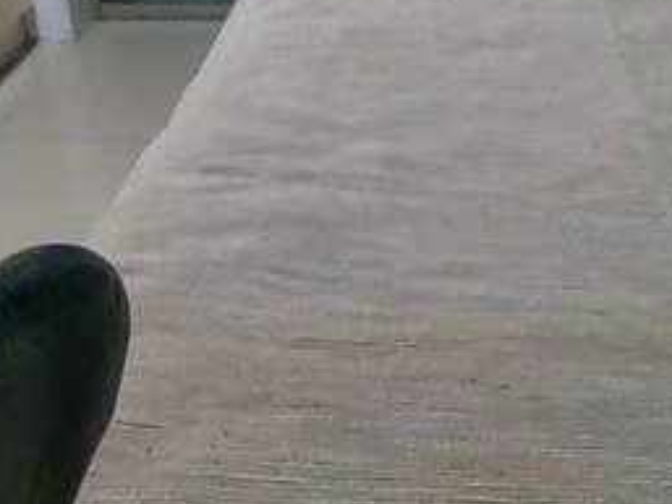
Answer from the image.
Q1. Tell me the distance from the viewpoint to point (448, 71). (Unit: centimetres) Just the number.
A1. 31

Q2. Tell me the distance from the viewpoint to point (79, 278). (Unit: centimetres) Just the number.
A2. 10

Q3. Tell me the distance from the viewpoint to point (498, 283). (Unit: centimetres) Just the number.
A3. 22

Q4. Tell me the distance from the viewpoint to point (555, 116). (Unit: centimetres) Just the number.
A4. 28

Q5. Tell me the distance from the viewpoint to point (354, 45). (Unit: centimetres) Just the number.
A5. 33

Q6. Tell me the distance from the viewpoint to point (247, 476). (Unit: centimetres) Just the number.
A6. 17

